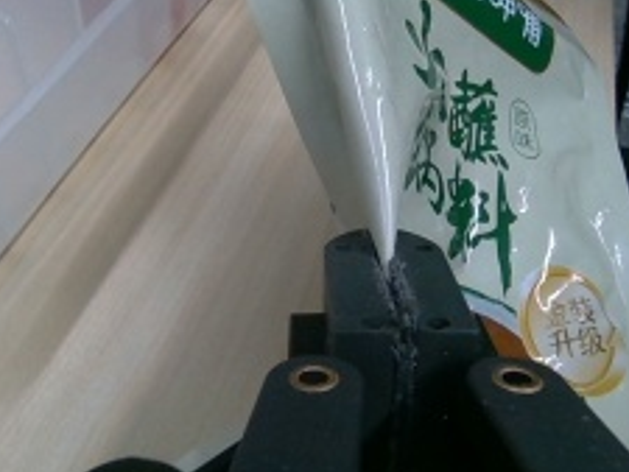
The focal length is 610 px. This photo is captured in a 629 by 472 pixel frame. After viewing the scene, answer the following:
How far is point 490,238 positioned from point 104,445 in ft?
0.360

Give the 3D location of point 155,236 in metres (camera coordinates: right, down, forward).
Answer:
(-0.051, 0.000, 0.194)

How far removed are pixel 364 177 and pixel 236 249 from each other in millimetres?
100

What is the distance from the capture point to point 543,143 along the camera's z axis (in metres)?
0.163

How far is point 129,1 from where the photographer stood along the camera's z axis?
186 mm

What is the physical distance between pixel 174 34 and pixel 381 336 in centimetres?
20.1

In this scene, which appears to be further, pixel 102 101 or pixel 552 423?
pixel 102 101

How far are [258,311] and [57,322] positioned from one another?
57 mm

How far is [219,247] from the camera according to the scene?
0.643 feet

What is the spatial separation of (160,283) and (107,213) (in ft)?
0.103

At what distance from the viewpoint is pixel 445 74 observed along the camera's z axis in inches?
5.44

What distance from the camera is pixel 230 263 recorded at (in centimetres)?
19.3

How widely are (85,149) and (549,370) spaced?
0.180 metres

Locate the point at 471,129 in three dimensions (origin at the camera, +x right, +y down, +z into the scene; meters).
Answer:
(0.037, -0.025, 0.144)

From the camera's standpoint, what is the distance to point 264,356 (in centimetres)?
17.7

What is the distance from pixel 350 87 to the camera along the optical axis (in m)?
0.099

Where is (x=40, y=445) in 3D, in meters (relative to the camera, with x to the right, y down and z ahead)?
(-0.069, 0.053, 0.153)

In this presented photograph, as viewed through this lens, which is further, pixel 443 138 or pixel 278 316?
pixel 278 316

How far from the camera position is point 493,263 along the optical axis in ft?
0.460

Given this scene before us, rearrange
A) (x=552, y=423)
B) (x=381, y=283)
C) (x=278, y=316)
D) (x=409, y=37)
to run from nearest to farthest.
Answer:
1. (x=552, y=423)
2. (x=381, y=283)
3. (x=409, y=37)
4. (x=278, y=316)

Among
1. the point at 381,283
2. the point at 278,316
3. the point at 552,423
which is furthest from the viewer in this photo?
the point at 278,316

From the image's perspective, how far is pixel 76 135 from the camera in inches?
7.61

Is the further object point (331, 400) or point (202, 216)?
point (202, 216)
